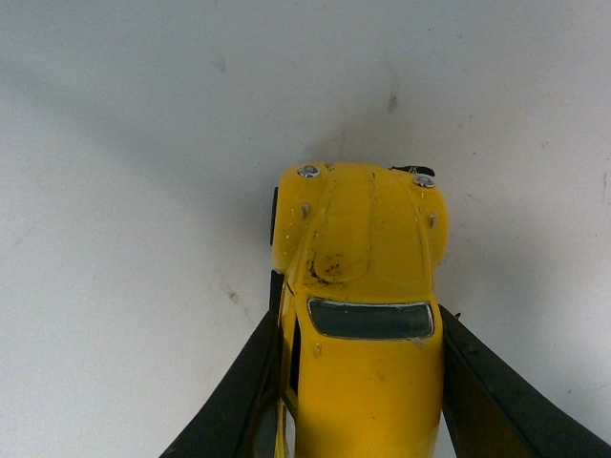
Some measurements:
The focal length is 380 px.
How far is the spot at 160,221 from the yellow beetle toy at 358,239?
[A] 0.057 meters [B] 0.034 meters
[A]
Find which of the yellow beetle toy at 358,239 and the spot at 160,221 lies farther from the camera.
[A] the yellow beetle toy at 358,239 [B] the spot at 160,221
[B]
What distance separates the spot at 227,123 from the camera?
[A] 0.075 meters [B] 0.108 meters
[B]
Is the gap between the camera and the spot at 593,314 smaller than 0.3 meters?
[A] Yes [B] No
[A]
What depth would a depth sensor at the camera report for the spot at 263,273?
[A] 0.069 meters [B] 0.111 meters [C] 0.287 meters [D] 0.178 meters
[B]
